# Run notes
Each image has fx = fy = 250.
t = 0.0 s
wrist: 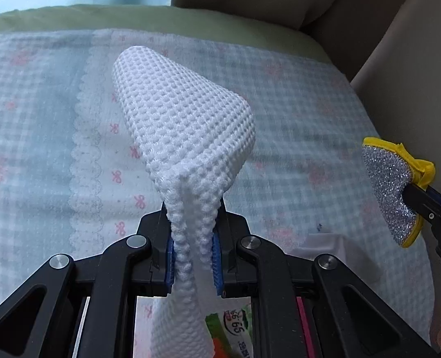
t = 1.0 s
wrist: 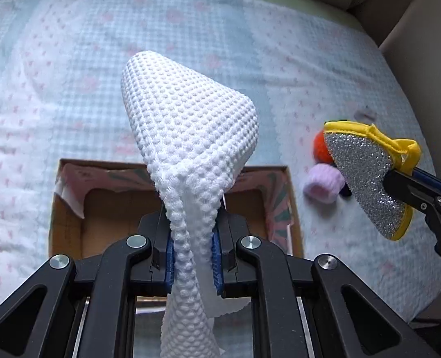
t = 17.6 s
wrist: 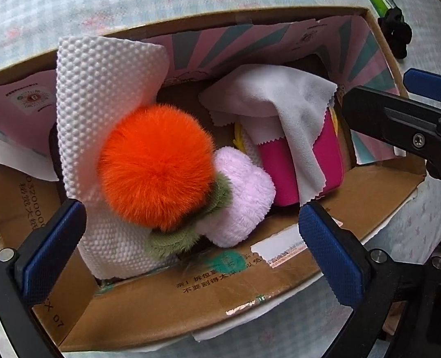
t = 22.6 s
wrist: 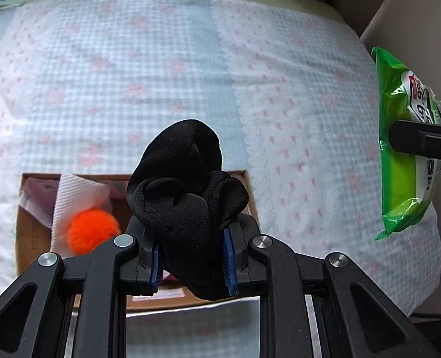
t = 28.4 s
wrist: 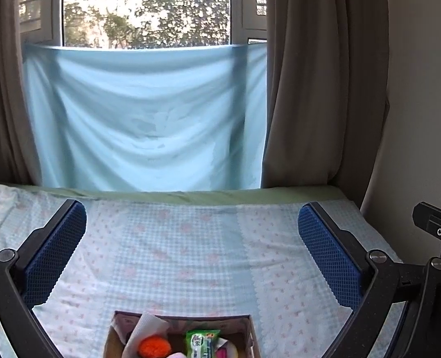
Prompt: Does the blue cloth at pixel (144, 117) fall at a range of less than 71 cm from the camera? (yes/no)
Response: No

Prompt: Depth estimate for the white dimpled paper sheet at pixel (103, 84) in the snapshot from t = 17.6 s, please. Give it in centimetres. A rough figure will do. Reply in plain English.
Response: Relative to the camera, the white dimpled paper sheet at pixel (103, 84) in the snapshot from t = 17.6 s sits at a depth of 11 cm.

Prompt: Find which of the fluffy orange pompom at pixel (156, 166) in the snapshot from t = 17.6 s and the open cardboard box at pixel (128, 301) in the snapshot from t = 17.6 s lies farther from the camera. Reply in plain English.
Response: As for the fluffy orange pompom at pixel (156, 166) in the snapshot from t = 17.6 s and the open cardboard box at pixel (128, 301) in the snapshot from t = 17.6 s, the farther away is the open cardboard box.

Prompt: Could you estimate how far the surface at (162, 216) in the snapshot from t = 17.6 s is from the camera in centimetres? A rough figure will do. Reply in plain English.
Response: Seen from the camera, the surface at (162, 216) in the snapshot from t = 17.6 s lies at a depth of 14 cm.

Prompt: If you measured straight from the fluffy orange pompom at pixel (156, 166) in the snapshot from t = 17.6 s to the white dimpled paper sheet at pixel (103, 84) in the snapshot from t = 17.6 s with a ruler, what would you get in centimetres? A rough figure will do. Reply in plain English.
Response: The vector from the fluffy orange pompom at pixel (156, 166) in the snapshot from t = 17.6 s to the white dimpled paper sheet at pixel (103, 84) in the snapshot from t = 17.6 s has a length of 5 cm.

